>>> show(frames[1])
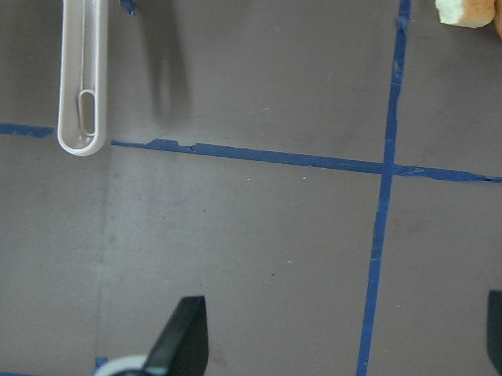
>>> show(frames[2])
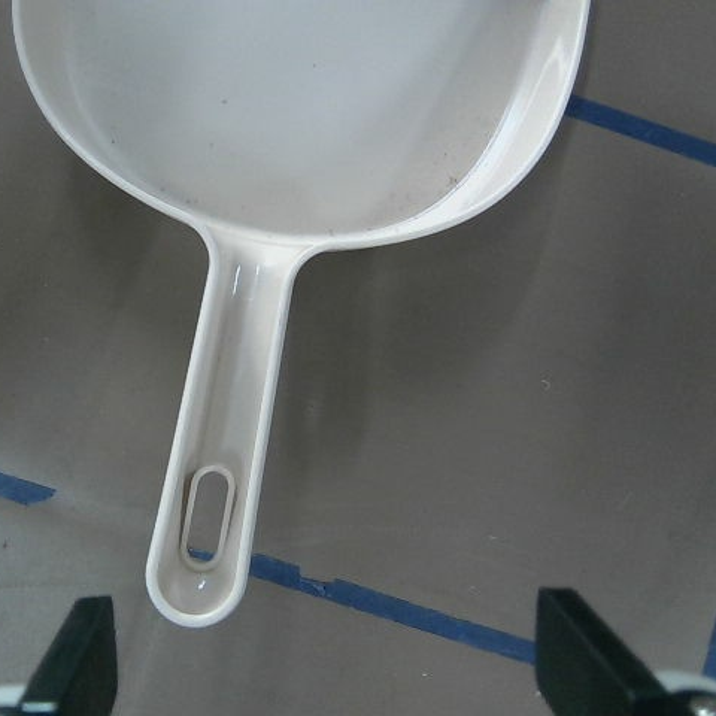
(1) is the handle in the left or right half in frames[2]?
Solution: left
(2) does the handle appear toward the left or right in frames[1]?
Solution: left
